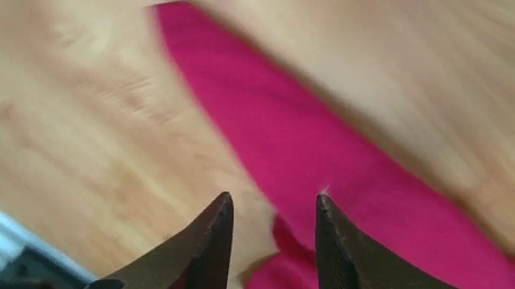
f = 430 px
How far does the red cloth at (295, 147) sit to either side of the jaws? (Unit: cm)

right 1.2 centimeters

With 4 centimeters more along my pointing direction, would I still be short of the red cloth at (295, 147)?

yep

